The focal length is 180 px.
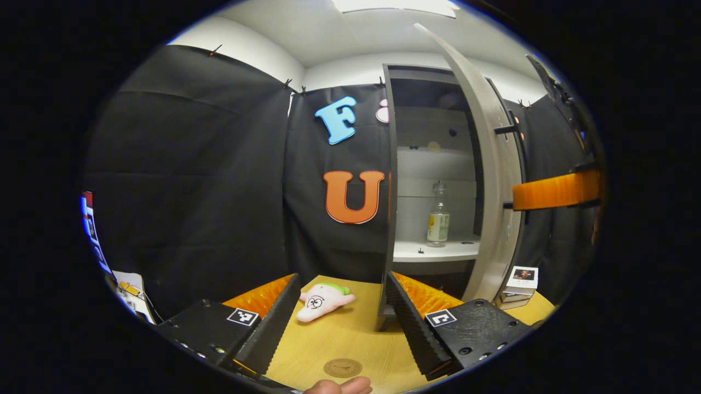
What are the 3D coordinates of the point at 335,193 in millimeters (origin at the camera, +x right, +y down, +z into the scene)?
(-64, -31, 907)

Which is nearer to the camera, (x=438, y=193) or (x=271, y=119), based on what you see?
(x=438, y=193)

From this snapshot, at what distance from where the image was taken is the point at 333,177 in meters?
0.920

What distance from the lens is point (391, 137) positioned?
1.247 ft

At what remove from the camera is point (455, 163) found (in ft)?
1.965

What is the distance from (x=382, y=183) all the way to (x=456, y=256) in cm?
55.1

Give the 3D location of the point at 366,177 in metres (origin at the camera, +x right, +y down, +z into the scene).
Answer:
(0.091, -0.123, 0.863)

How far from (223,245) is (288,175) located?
58.4 cm

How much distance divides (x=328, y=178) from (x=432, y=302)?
2.883 ft

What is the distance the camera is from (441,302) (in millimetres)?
85

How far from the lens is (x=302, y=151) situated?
3.243ft

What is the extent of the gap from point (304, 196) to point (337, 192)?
196 millimetres

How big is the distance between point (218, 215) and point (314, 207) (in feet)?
1.656

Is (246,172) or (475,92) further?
(246,172)

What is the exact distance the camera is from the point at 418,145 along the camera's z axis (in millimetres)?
632

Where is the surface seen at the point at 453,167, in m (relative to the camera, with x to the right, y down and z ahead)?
(0.419, -0.146, 0.601)

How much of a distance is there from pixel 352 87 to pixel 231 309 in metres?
1.363

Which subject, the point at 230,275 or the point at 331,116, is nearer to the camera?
the point at 230,275

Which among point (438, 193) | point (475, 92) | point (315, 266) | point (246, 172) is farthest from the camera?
point (315, 266)

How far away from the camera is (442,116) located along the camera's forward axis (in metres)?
0.605

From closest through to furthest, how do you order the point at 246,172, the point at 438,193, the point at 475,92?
the point at 475,92 < the point at 438,193 < the point at 246,172

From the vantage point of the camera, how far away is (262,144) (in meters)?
0.850

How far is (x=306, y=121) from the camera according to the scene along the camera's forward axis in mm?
1013
